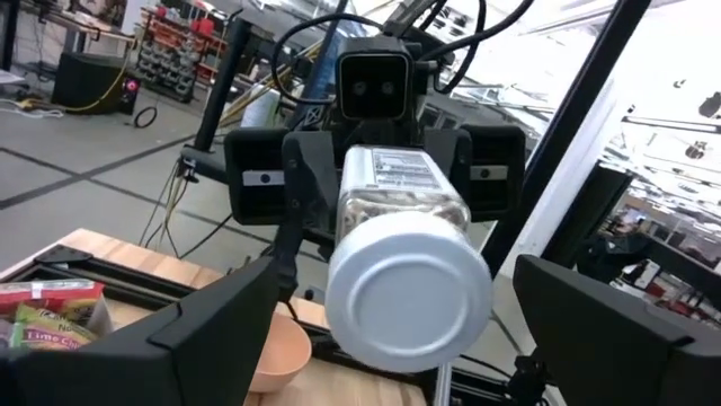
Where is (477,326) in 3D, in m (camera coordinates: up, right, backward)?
(-0.032, 0.030, -0.096)

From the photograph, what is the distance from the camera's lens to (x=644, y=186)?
413.0 cm

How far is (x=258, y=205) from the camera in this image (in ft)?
0.756

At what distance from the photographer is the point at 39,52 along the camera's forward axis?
3689mm

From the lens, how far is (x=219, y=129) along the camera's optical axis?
3.676 feet

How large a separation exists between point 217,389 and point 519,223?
0.636m

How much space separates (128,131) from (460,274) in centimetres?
471.4

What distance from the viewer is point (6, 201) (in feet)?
6.831

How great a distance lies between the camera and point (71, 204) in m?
2.317

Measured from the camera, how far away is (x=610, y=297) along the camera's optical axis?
0.077 metres

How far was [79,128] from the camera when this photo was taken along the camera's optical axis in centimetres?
348.0

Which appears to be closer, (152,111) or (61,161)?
(61,161)

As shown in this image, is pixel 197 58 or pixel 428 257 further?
pixel 197 58

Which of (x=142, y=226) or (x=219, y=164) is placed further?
(x=142, y=226)

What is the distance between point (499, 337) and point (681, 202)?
2769mm

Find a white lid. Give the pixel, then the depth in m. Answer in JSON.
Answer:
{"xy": [408, 290], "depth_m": 0.092}

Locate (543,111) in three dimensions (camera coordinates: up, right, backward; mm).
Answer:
(1109, 2095, -4226)

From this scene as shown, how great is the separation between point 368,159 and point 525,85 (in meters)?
4.814
